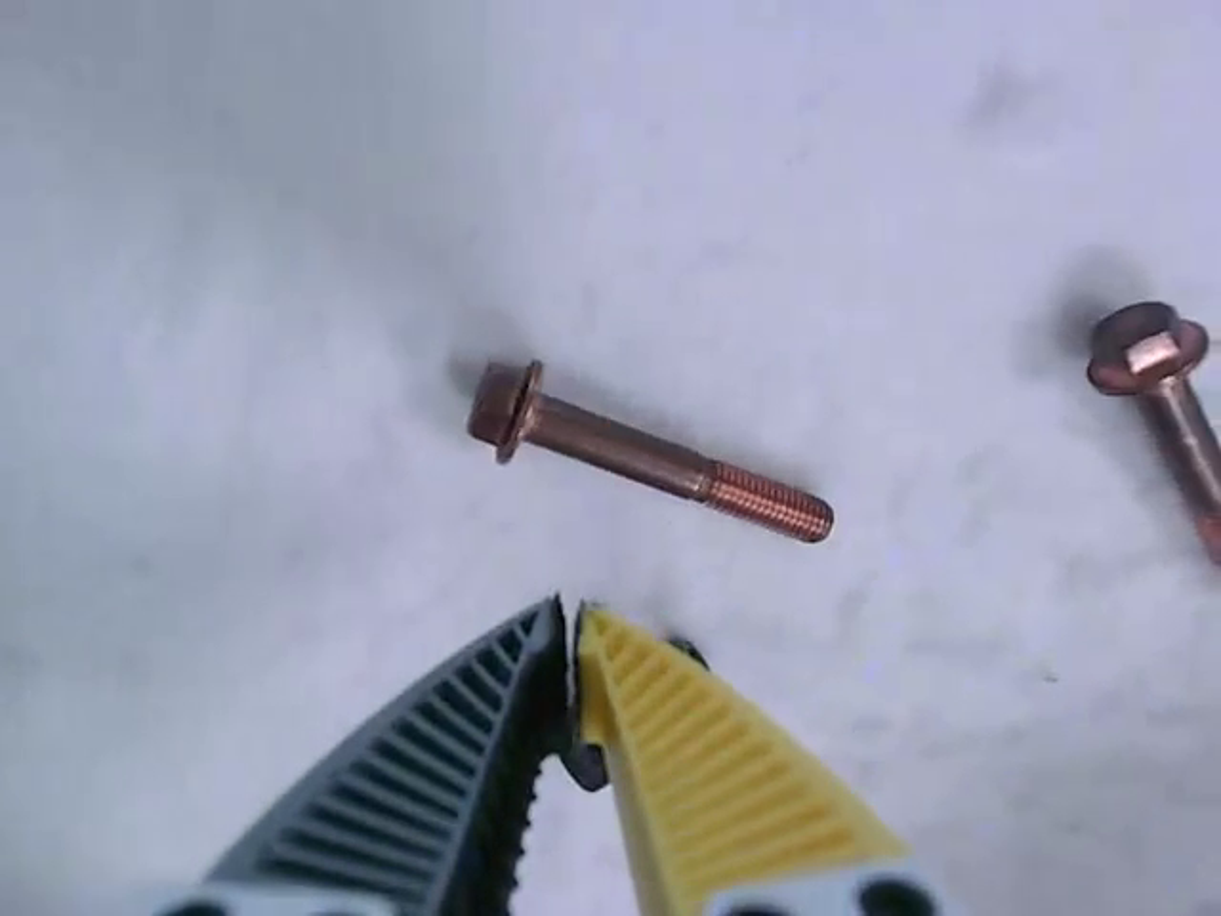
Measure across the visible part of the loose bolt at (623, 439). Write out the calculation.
True size ≈ 6.5 cm
Edges: (474, 400), (777, 479)
Size in pixels = √((777 − 474)² + (479 − 400)²) = 313 px
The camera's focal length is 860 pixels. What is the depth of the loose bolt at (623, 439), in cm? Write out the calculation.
Distance = focal length × true size / size in pixels = 860 × 6.5 / 313 = 17.9 cm
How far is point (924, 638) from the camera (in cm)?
19.3
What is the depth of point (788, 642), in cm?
19.1
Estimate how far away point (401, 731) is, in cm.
9.9
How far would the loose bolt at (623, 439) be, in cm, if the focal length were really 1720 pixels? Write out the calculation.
Distance = focal length × true size / size in pixels = 1720 × 6.5 / 313 = 35.7 cm
